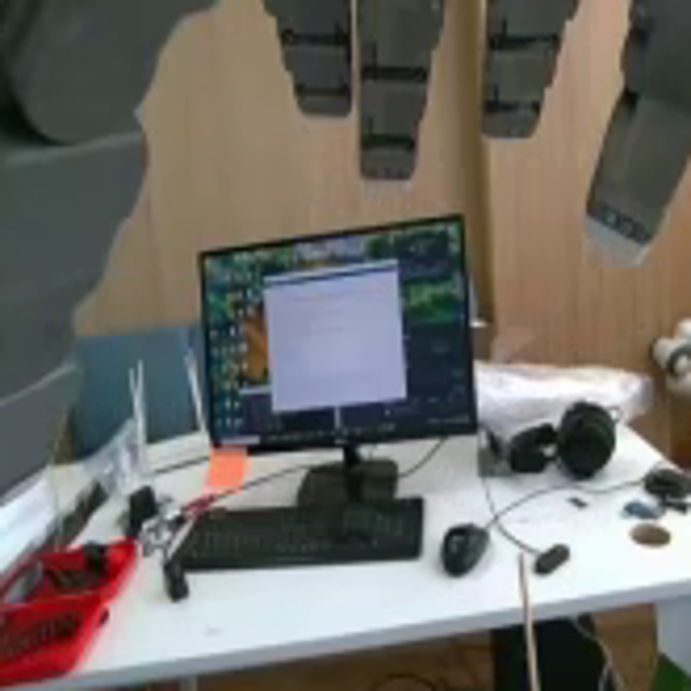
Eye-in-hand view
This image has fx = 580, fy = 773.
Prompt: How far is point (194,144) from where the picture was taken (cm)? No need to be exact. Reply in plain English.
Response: Point (194,144) sits 271 centimetres from the camera.

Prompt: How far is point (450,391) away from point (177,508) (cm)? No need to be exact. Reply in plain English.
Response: Straight-line distance, point (450,391) to point (177,508): 60 centimetres.

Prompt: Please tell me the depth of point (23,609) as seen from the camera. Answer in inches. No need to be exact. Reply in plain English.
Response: Point (23,609) is at a depth of 37 inches.

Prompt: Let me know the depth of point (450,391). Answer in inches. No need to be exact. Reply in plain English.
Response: Point (450,391) is at a depth of 44 inches.

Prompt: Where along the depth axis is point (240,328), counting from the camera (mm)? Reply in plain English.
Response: Point (240,328) has a depth from the camera of 1204 millimetres.

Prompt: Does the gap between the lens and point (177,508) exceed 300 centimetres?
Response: no

